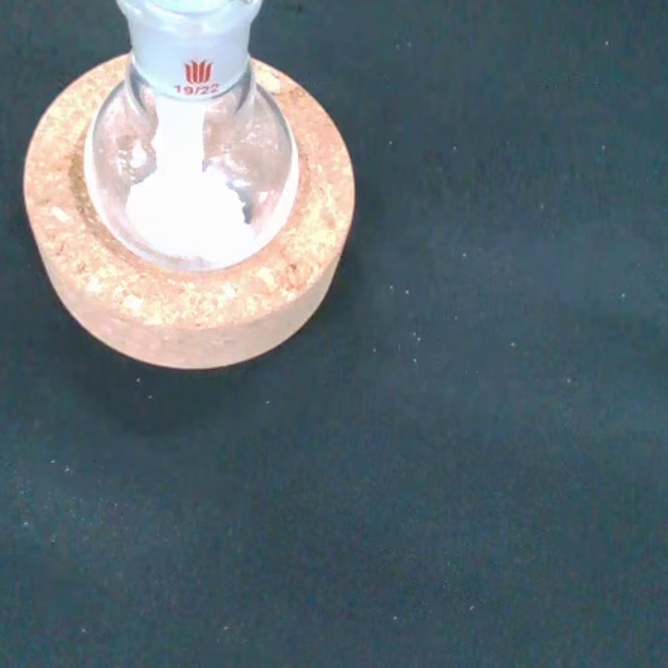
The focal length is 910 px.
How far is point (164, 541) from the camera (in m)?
0.216
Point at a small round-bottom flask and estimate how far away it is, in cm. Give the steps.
Location: (190, 147)
Endpoints: (97, 113), (287, 125)
Apparent size = sqrt((287 - 97)**2 + (125 - 113)**2) = 190 px
True size ~ 4.3 cm
Depth = focal length * true size / apparent size = 910 * 4.3 / 190 = 20.6 cm
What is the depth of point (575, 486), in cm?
23.6
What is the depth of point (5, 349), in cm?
22.8
